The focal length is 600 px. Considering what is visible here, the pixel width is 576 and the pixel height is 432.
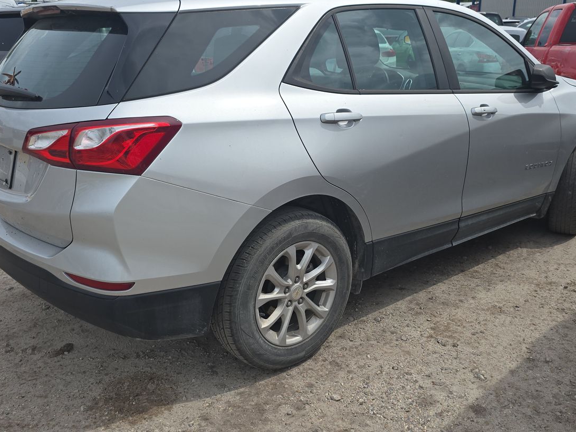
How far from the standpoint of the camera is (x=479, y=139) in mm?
3541

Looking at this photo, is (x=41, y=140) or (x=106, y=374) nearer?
(x=41, y=140)

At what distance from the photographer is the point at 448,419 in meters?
2.62

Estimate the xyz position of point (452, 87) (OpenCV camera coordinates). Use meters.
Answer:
(0.95, -0.75, 3.48)

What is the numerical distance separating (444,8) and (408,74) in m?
0.65

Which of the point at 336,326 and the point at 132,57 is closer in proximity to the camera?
the point at 132,57

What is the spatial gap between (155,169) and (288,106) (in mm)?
696

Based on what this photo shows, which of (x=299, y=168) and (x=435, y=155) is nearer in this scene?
(x=299, y=168)

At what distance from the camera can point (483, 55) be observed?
12.5ft

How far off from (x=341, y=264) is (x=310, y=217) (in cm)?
34

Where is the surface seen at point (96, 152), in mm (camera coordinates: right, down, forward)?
(-717, -238, 2267)

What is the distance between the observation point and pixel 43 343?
327cm

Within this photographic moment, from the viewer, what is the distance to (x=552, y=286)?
3.91 meters

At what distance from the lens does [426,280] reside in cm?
401

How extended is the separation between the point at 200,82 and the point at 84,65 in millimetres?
477

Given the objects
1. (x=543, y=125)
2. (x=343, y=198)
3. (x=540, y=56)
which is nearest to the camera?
(x=343, y=198)

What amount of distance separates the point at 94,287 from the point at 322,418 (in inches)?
43.9

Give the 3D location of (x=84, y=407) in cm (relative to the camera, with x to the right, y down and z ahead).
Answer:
(-91, 86, 273)

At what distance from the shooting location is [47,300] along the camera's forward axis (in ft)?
8.52

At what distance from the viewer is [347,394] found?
2802 mm

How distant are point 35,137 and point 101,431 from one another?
1.25 meters

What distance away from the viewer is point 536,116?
3933 millimetres

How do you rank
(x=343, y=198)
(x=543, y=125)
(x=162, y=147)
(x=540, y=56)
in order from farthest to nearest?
(x=540, y=56), (x=543, y=125), (x=343, y=198), (x=162, y=147)
